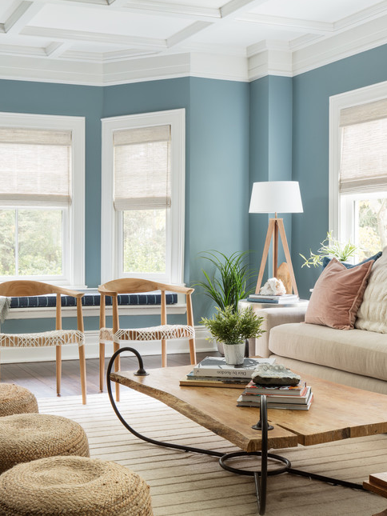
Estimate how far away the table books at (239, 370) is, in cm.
298.0
